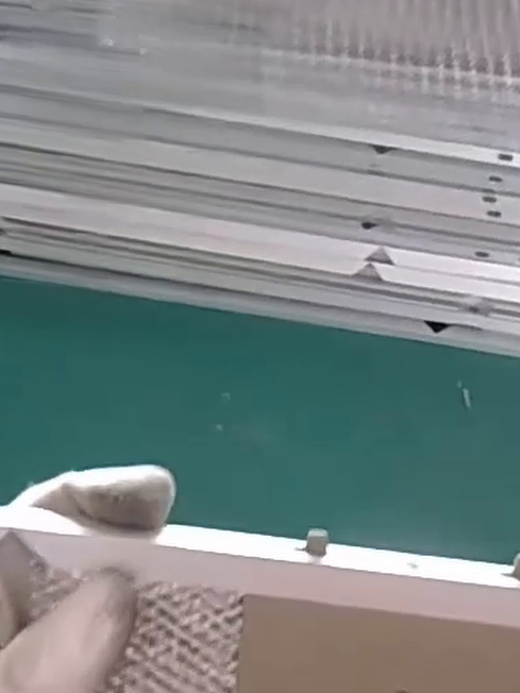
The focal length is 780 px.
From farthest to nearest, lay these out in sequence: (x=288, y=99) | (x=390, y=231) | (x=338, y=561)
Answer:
(x=390, y=231) → (x=288, y=99) → (x=338, y=561)

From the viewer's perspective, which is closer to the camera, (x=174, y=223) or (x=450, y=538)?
(x=450, y=538)

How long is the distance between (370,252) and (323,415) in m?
0.114

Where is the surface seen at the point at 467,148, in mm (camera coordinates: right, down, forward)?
(136, -130, 517)

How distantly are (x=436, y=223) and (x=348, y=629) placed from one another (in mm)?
371

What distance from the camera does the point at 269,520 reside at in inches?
18.77

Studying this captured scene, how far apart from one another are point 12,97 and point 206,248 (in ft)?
0.560

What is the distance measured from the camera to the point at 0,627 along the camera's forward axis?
0.669ft

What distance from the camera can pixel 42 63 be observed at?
0.538m

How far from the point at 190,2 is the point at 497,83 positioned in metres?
0.195

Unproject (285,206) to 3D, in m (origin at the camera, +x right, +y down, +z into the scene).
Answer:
(0.017, -0.095, 0.532)

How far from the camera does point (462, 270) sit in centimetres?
52.6

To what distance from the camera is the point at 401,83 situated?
49.4cm

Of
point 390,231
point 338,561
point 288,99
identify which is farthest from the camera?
point 390,231

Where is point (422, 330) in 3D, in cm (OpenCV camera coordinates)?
(11.1, -1.1, 53.5)

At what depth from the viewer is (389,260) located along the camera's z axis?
52.9cm

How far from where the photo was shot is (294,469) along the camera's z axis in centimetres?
49.5

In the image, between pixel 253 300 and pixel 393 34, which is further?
pixel 253 300

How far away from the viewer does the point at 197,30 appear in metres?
0.479

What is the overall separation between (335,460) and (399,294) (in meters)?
0.121

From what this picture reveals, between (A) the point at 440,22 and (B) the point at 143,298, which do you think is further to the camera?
(B) the point at 143,298

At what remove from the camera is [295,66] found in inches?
18.90

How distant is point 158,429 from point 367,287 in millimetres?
170
